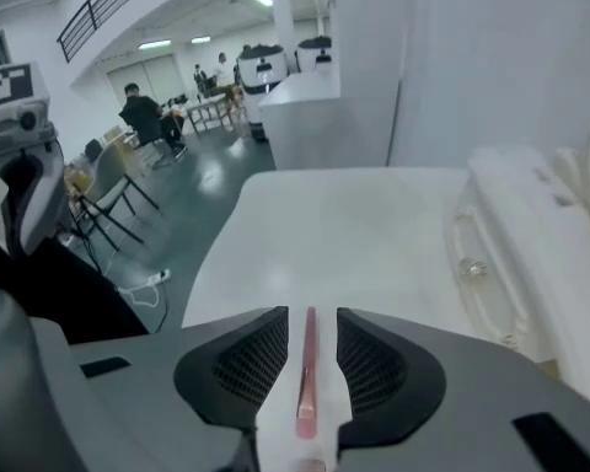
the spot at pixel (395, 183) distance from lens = 25.3 centimetres
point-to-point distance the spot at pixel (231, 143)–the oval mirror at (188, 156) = no oval mirror in this image
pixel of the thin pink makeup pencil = (305, 374)
